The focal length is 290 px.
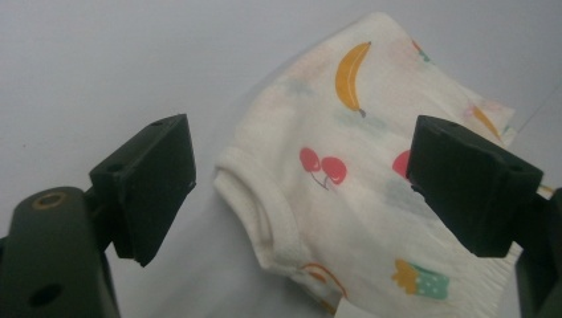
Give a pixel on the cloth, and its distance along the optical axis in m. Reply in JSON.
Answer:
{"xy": [345, 179], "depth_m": 0.148}

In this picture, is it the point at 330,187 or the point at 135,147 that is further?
the point at 330,187

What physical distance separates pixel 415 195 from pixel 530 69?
0.482 feet

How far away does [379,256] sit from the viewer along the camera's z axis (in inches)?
4.67

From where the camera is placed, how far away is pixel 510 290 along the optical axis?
14.7cm

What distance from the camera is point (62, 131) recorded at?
0.494 feet

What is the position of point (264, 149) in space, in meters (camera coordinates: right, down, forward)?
(-0.008, -0.005, 0.131)

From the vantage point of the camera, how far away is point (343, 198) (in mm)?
141

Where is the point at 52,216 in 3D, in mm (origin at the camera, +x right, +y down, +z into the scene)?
(-50, 13, 62)

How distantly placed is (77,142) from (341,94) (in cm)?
14.4

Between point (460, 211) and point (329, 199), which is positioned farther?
point (329, 199)

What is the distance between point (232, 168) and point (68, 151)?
3.58 inches

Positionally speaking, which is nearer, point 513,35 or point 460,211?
point 460,211

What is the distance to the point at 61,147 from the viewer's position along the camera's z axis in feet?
0.485

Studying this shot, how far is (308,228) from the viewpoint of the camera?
118mm

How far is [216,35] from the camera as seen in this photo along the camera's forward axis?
180 millimetres

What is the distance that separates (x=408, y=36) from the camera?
0.177 m

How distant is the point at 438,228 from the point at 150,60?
0.180 m
